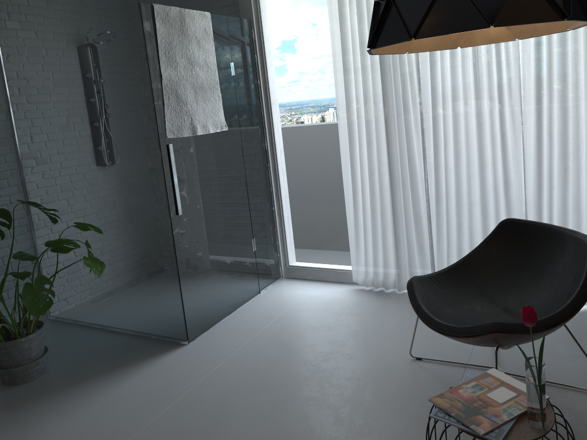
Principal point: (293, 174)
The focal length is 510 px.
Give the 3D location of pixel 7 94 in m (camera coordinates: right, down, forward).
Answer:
(-2.06, -0.58, 3.64)

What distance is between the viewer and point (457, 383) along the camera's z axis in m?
2.48

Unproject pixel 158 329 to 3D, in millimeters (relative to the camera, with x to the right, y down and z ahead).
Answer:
(-886, 1017, 3325)

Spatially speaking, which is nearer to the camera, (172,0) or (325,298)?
(325,298)

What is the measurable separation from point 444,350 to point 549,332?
0.79 metres

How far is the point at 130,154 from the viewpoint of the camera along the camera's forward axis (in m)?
3.16

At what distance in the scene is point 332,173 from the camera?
3911 mm

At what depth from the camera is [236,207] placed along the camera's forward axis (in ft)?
12.1

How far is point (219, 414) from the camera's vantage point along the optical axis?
8.01ft

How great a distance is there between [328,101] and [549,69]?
1.51 meters

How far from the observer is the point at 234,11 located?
408cm

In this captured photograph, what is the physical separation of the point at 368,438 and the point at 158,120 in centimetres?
202

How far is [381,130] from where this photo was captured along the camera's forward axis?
140 inches

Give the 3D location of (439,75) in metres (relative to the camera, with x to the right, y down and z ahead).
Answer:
(0.96, -0.65, 3.31)

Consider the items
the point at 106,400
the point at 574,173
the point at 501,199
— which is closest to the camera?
the point at 106,400

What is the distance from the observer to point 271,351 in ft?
9.86

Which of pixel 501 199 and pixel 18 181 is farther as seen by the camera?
pixel 18 181

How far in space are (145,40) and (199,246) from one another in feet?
4.36

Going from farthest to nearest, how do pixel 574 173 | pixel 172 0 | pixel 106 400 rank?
pixel 172 0
pixel 574 173
pixel 106 400

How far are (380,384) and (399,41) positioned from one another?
74.4 inches

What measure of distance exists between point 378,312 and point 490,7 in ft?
8.45

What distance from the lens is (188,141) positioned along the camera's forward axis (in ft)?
10.6

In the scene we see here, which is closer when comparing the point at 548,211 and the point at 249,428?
the point at 249,428
